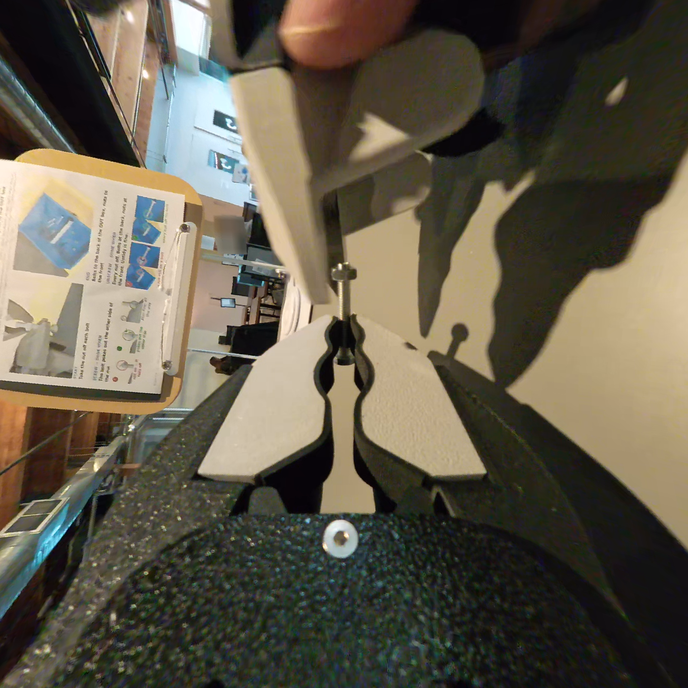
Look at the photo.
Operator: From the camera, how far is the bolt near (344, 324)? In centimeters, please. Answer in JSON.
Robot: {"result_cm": 12.3}
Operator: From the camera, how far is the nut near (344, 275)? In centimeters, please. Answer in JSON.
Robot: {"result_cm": 11.5}
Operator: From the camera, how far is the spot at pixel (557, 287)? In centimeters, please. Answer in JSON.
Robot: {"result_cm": 10.4}
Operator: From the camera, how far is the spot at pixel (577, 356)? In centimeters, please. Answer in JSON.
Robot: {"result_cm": 9.5}
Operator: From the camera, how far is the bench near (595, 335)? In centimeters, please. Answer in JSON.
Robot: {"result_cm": 9.2}
